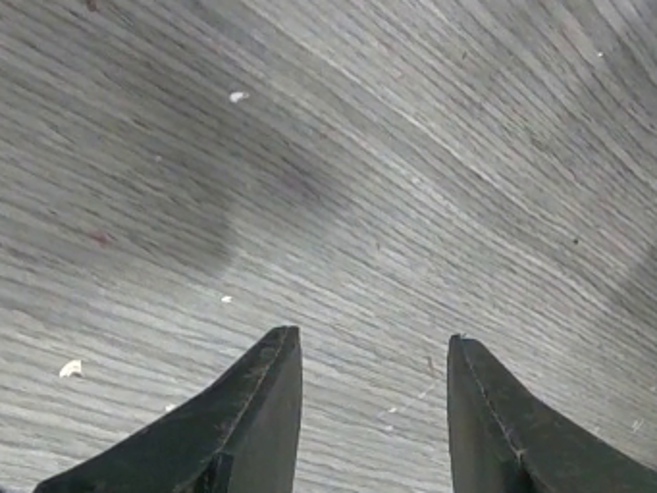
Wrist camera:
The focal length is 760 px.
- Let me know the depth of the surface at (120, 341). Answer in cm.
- That's 15.9 cm.
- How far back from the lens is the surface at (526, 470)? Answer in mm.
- The surface at (526, 470) sits about 79 mm away.
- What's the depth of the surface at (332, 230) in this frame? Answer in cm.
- It's about 16.8 cm away.
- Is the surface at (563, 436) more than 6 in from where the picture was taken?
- no
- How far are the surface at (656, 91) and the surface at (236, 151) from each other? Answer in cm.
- It's about 11.2 cm.
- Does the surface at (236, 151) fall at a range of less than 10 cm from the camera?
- no
